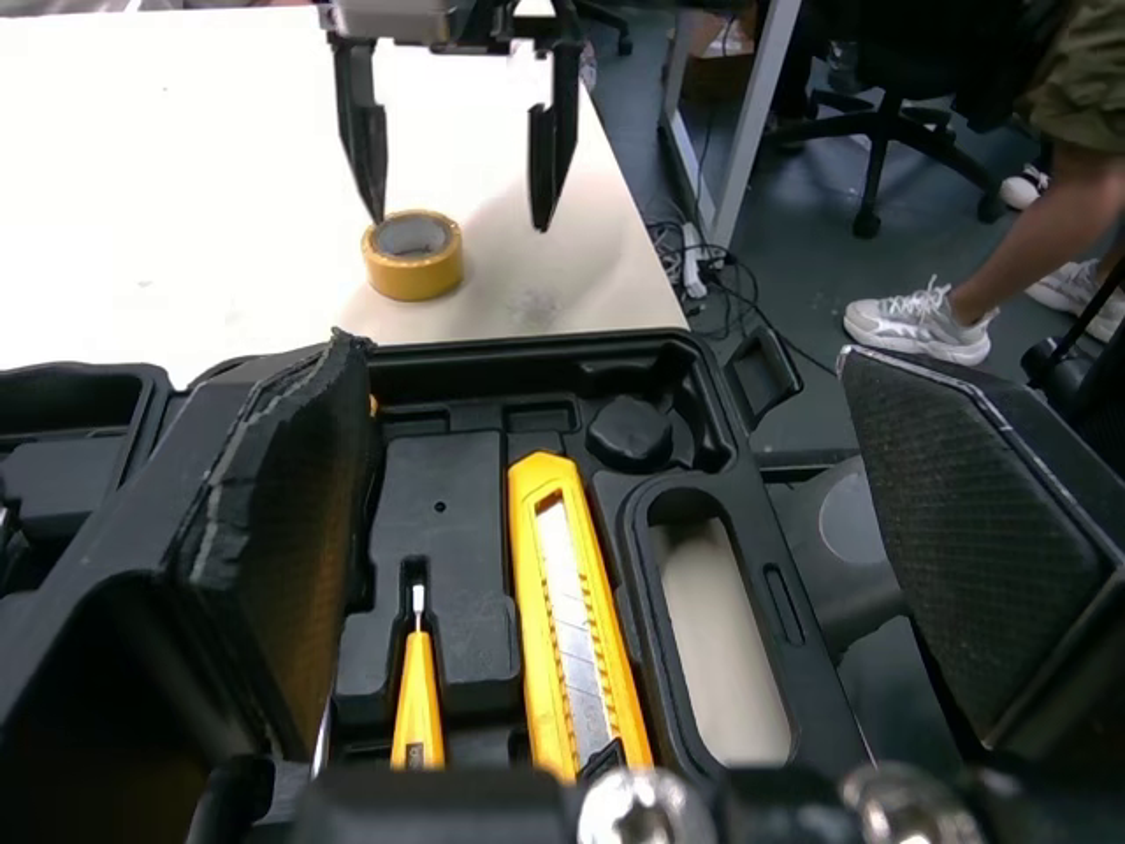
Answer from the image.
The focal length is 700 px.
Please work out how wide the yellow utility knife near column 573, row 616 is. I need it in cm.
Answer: 2.9
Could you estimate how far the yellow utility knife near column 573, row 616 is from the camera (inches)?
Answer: 8.6
